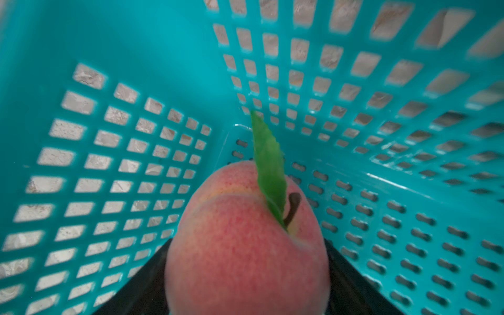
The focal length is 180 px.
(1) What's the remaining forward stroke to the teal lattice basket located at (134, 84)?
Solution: Around 22 mm to go.
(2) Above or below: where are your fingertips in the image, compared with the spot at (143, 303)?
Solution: In the image, the fingertips are above the spot at (143, 303).
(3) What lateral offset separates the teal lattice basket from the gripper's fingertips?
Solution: Something like 52 mm to the left.
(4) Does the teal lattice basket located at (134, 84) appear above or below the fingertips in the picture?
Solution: The teal lattice basket located at (134, 84) appears above the fingertips in the picture.
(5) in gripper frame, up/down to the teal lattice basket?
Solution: About 76 mm up.
